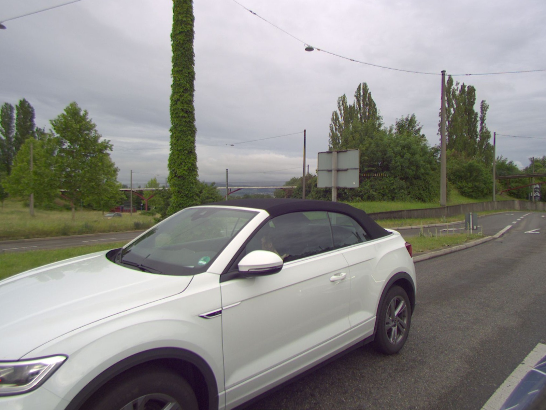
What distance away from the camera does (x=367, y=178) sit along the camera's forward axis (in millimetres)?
33038

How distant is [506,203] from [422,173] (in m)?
34.7

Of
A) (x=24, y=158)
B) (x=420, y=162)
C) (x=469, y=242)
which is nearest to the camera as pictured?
(x=469, y=242)

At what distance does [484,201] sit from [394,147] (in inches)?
782

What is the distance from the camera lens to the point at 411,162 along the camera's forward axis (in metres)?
32.8

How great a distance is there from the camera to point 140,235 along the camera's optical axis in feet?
10.4

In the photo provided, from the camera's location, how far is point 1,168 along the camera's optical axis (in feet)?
258

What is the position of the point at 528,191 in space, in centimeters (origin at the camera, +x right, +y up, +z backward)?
(5590, 294, -7470)

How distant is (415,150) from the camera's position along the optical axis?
3243 cm

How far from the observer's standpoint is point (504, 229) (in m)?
19.7

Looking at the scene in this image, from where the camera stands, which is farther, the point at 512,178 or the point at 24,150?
the point at 512,178

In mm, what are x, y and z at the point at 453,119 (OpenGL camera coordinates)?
(35076, 16072, -65981)

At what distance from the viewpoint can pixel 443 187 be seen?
2871 cm

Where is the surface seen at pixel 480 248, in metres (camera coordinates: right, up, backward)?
(6.91, -1.39, -11.35)

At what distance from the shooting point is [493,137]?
2542 inches

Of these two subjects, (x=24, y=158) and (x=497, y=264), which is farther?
(x=24, y=158)

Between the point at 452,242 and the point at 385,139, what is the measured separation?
23353mm

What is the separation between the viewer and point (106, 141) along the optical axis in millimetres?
30162

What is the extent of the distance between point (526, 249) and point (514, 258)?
98.8 inches

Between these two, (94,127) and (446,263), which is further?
(94,127)

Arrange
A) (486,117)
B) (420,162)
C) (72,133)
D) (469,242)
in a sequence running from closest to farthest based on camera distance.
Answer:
(469,242), (72,133), (420,162), (486,117)

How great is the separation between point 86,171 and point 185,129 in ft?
60.0

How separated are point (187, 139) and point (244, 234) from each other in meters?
11.2
